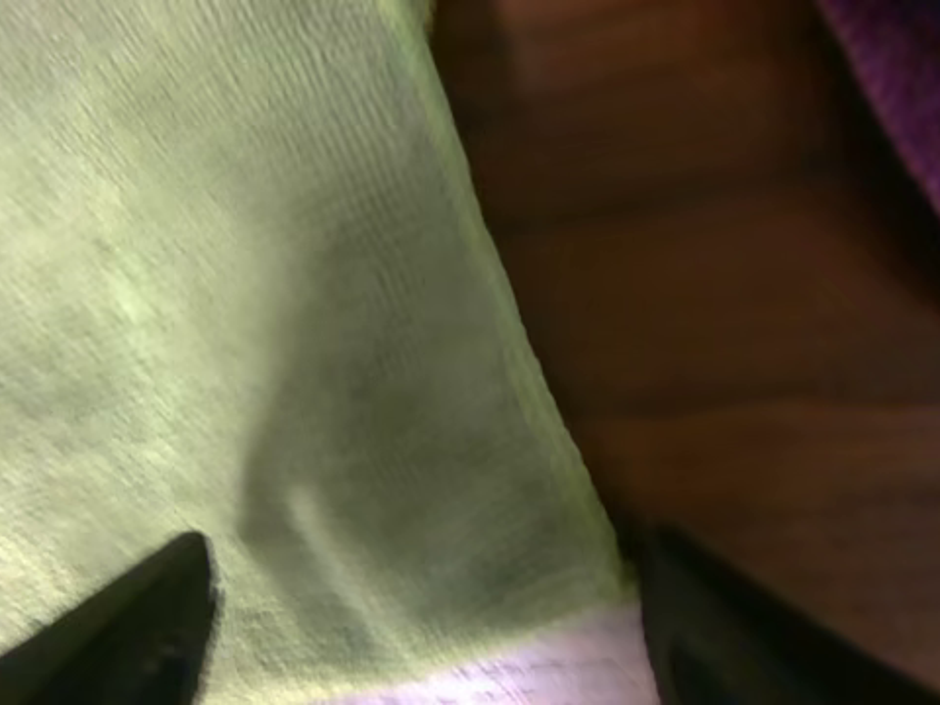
gripper approach offset of the cloth at [161, 331] (centimetres): 2.9
fingertip centering move for the cloth at [161, 331] (centimetres; count right and up as positive): [-4.5, 2.8]
